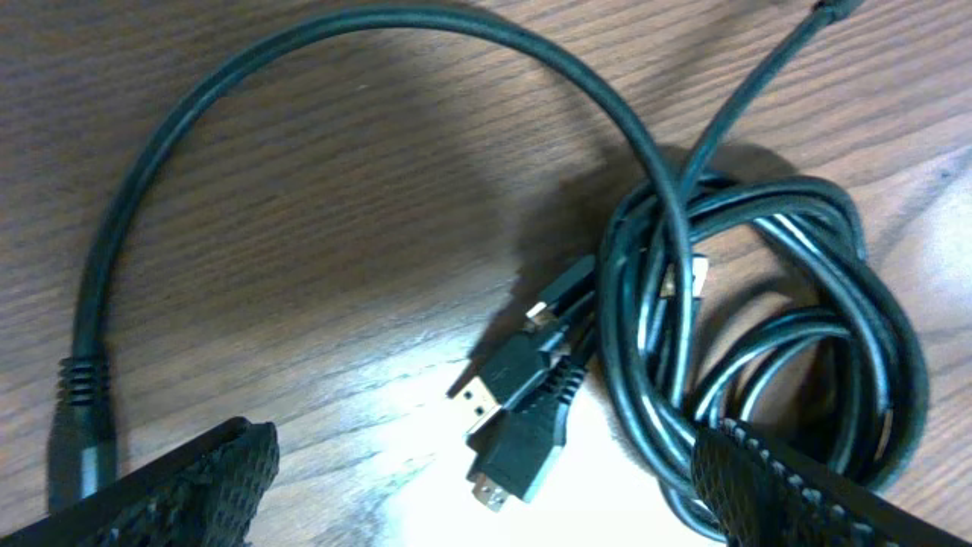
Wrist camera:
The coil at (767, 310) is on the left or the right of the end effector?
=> For the coil at (767, 310), it's right.
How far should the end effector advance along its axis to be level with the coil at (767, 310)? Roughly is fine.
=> Roughly 8cm ahead of the tips.
